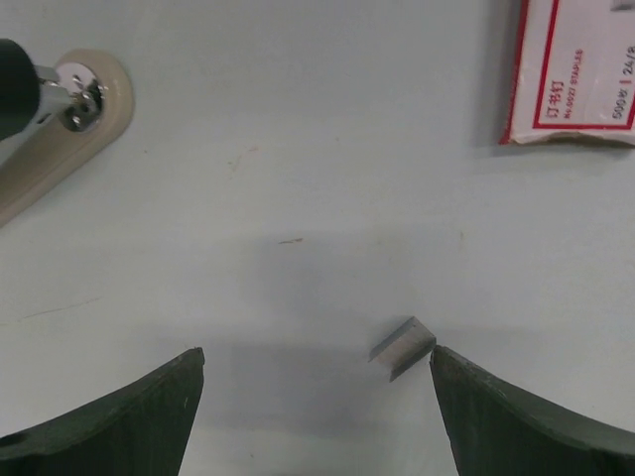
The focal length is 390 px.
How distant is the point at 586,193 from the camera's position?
0.428 ft

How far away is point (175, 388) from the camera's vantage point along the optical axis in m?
0.12

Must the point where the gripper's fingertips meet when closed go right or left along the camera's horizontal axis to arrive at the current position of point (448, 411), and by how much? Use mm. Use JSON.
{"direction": "right", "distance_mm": 45}

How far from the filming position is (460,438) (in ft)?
0.38

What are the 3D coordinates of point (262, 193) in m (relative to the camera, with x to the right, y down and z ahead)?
(-0.024, -0.020, 0.163)

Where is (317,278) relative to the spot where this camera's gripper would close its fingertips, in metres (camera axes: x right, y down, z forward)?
(0.001, -0.002, 0.019)

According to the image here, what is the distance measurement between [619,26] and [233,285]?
16.5 cm

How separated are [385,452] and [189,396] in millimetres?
108

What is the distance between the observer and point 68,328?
0.741ft

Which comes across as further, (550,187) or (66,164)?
(66,164)

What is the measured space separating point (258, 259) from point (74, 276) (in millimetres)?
113

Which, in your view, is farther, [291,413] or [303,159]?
[291,413]

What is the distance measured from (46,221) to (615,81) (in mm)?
249

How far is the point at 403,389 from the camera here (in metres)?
0.18

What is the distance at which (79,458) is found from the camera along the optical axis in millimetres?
72

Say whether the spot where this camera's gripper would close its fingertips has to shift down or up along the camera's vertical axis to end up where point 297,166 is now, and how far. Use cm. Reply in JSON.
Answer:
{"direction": "up", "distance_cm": 4.8}

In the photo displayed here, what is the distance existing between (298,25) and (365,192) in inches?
2.56

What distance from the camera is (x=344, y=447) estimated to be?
19.6 cm

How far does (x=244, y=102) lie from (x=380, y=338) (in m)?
0.11

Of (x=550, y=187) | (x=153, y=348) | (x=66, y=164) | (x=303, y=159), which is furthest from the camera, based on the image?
(x=66, y=164)

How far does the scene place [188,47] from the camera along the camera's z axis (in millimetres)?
150

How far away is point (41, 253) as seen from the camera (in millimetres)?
211

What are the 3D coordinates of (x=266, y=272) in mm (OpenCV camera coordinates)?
(-25, 14, 175)

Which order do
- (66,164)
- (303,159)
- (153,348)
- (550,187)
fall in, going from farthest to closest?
(66,164) > (303,159) > (550,187) > (153,348)

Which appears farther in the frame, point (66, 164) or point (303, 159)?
point (66, 164)

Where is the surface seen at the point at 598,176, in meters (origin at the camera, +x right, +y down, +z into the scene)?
(0.093, -0.022, 0.128)

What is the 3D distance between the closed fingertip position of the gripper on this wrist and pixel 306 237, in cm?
2.4
